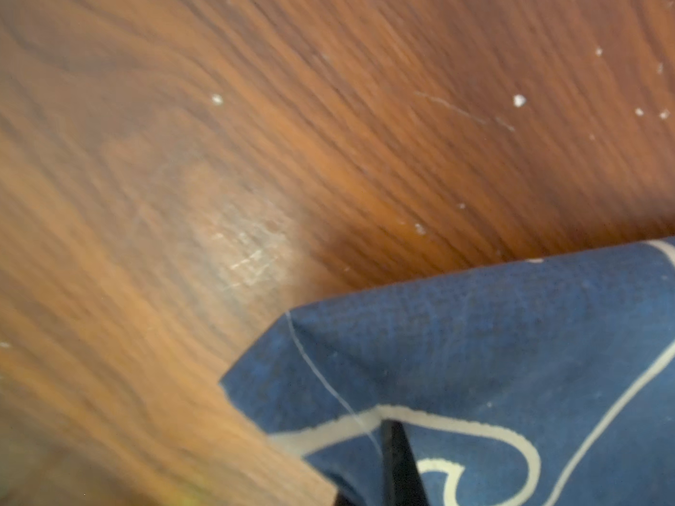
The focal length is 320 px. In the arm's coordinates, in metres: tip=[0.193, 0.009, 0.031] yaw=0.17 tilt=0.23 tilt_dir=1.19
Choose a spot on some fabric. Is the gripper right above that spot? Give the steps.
Fabric: at (623, 374)
Going straight down, the gripper lands at: (369, 371)
Error right in the picture ≈ 0.081 m
Error up in the picture ≈ 0.004 m
Picture right, in the arm's axes = (cos(yaw), sin(yaw)) = (cos(0.17), sin(0.17)) = (0.986, 0.169)
Picture up, in the arm's axes = (-sin(yaw), cos(yaw)) = (-0.169, 0.986)
Move = error right * picture right + error up * picture up = 0.081 * (0.986, 0.169) + 0.004 * (-0.169, 0.986) = (0.079, 0.018) m
New position = tip + move = (0.193, 0.009) + (0.079, 0.018) = (0.272, 0.027) m
Length of the move = sqrt(0.079^2 + 0.018^2) = 0.081 m
Lined up (within 0.02 m)? 0.081 >= 0.02, so no
